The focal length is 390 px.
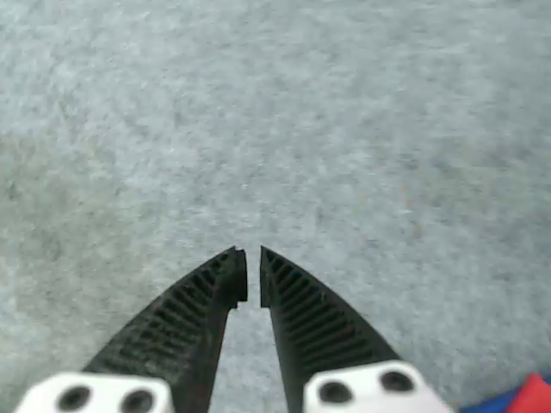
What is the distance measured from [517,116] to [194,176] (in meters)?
0.216

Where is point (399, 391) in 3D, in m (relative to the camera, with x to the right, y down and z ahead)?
(0.025, 0.037, 0.077)

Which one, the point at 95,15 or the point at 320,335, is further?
the point at 95,15

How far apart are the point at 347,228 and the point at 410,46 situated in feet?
0.413

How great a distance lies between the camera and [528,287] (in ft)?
0.832

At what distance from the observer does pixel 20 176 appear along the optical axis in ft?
0.921

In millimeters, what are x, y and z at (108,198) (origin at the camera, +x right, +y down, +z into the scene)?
(-113, -2, 274)

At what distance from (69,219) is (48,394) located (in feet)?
0.752

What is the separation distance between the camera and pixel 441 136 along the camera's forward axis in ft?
0.841

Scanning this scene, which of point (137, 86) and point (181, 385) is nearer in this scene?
point (181, 385)

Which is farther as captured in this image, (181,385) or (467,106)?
(467,106)

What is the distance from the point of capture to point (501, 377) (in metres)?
0.254

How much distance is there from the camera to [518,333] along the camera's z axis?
25.4 cm

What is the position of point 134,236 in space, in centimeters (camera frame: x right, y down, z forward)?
(-9.4, 2.4, 27.3)

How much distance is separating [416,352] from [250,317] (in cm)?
11.1

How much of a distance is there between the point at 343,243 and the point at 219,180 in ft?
0.308

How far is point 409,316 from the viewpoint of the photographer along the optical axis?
0.258m

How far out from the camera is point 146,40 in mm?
272

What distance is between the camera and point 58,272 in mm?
279

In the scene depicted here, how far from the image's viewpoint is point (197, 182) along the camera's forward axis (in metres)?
0.270

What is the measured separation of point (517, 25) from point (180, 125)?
0.754ft
